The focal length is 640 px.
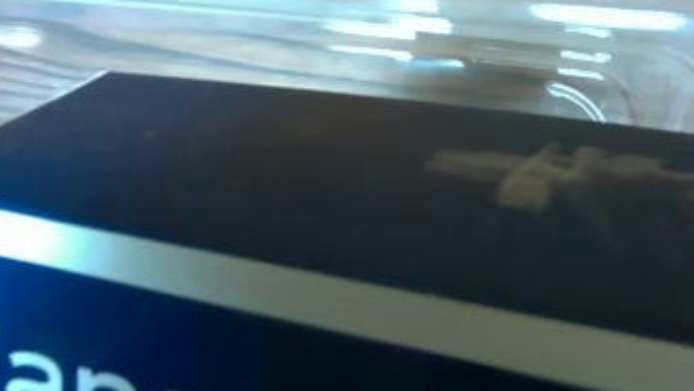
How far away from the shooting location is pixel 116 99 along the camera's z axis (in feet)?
0.285

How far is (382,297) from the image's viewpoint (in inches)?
1.97

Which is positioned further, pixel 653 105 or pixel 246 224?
pixel 653 105

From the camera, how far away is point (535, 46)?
20.5 cm

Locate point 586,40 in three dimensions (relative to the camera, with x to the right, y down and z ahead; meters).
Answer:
(0.076, -0.049, 0.201)

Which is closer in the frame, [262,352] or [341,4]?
[262,352]

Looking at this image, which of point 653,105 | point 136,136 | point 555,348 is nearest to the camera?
point 555,348

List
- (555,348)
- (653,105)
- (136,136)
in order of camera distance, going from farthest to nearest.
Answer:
1. (653,105)
2. (136,136)
3. (555,348)

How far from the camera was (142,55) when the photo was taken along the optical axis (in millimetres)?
236

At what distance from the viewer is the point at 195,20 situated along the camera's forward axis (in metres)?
0.229

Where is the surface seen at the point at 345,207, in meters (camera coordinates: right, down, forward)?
(0.000, 0.001, 0.062)

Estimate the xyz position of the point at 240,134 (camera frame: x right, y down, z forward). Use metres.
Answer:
(-0.013, -0.007, 0.078)

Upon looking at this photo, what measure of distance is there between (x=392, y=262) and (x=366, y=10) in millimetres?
175

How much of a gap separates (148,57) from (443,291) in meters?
0.210

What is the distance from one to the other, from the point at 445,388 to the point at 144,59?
0.698 feet

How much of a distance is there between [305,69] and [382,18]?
0.104ft

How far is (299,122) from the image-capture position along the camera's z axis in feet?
0.272

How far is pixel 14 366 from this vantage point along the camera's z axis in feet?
0.197

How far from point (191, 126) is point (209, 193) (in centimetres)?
2.0

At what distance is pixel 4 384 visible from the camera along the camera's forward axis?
61mm

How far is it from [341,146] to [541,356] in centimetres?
3.7

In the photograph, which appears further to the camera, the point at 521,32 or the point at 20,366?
the point at 521,32

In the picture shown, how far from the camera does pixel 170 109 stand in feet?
0.276
